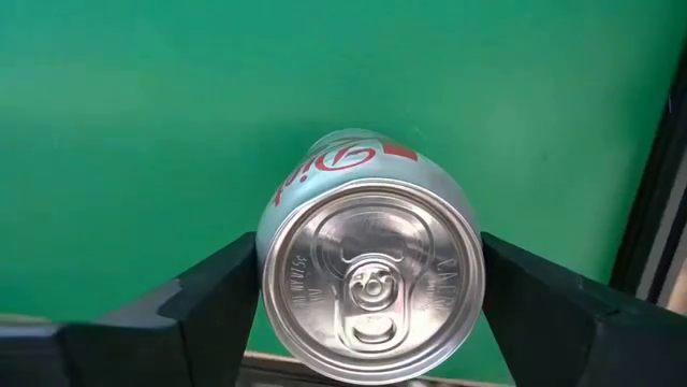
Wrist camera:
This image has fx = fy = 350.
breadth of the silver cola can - 6.4 cm
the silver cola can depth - 8.9 cm
